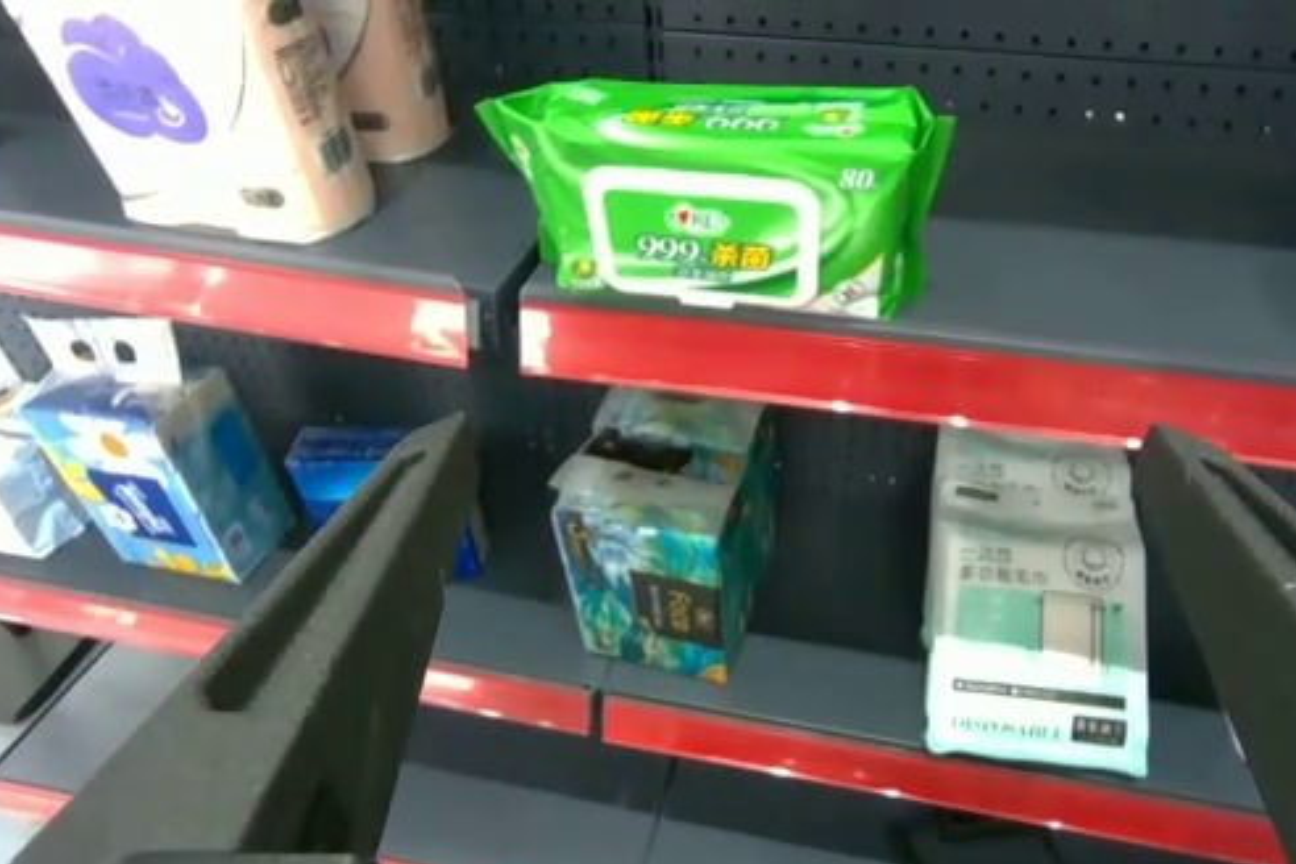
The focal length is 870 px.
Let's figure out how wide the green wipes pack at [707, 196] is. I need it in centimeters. I'd estimate 10.5 cm.
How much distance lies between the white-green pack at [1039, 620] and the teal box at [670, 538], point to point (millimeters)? I'd say 307 mm.
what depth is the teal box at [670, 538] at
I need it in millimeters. It's about 621 mm away.
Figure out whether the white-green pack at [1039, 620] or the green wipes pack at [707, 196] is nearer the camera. The green wipes pack is closer to the camera.
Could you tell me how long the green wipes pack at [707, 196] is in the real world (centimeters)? Roughly 19.4 cm at its longest.
